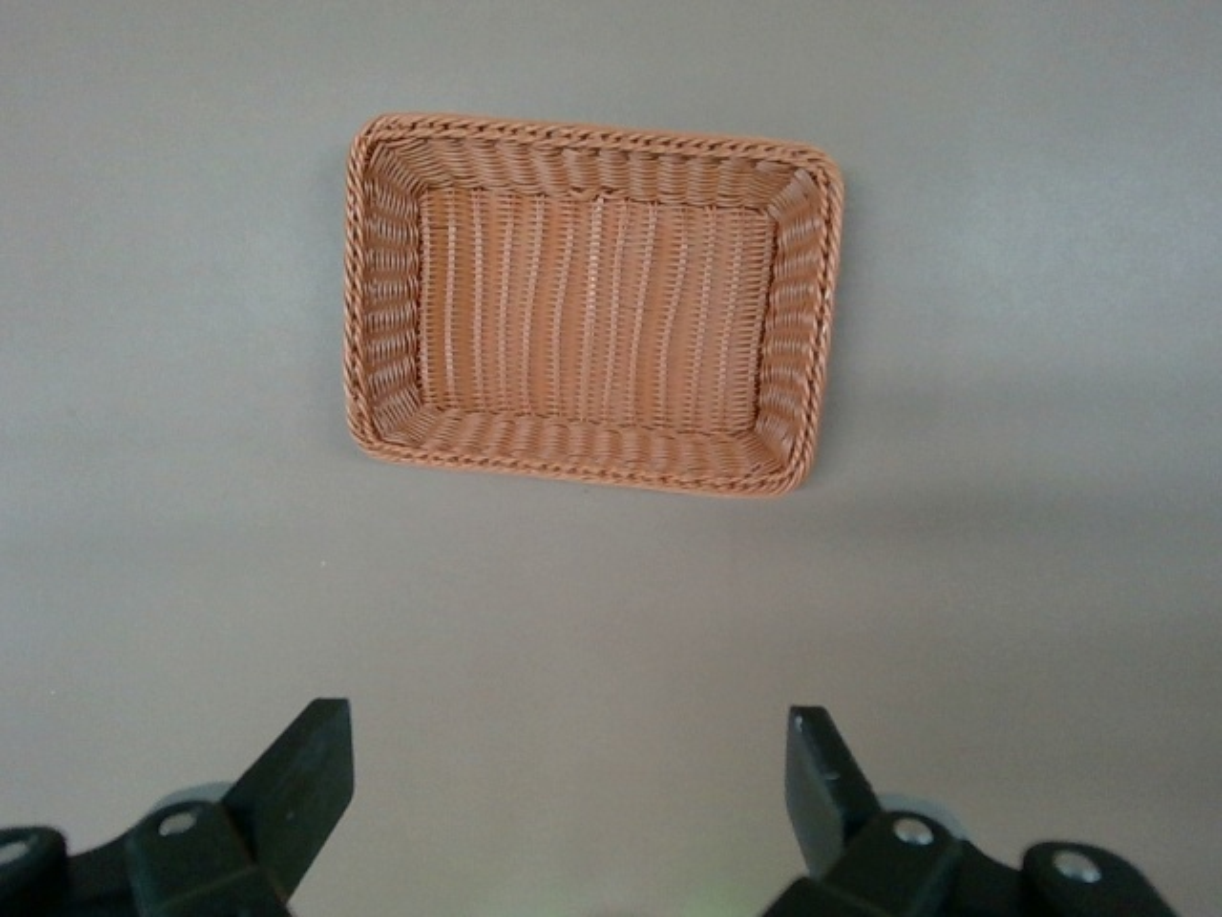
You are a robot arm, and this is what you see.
[request] Compute the depth of the brown basket in camera coordinates. Reply in plain English.
[reply] Relative to the camera, the brown basket sits at a depth of 55.5 cm.
[request] Can you estimate how long the brown basket is? Reply in plain English.
[reply] Lengthwise, the brown basket comes in at around 34.3 cm.
[request] Would the brown basket go between two walls 50 cm apart? True or false?
[reply] true
